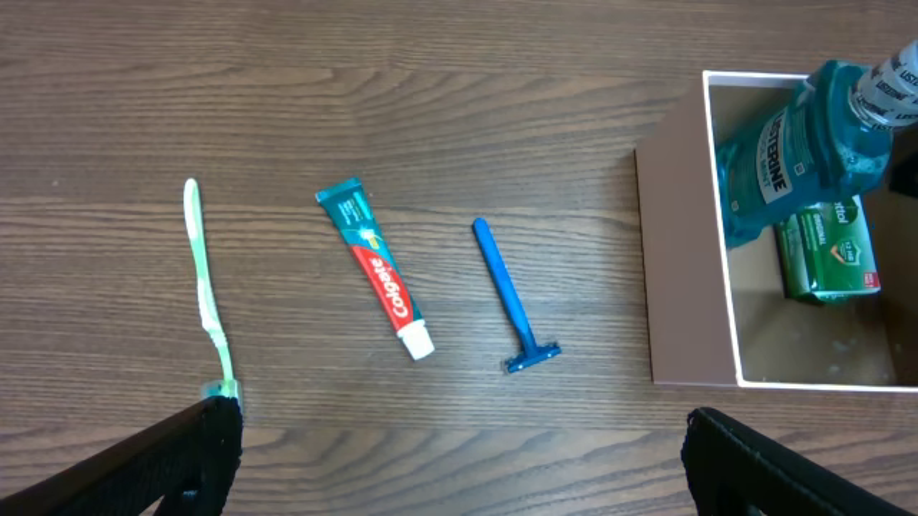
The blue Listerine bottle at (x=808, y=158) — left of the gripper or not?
No.

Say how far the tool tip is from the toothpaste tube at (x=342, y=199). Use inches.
10.9 inches.

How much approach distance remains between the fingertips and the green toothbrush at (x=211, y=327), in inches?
7.8 inches.

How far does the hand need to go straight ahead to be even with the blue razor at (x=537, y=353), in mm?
194 millimeters.

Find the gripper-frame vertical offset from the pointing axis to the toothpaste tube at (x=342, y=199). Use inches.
1.6 inches down.

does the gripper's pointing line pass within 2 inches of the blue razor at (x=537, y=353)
No.

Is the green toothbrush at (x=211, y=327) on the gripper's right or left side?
Left.

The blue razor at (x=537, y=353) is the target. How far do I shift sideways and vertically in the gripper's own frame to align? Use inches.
2.1 inches right, 5.2 inches down.

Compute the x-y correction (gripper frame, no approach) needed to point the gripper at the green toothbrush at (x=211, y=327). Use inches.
6.8 inches left, 4.4 inches down.

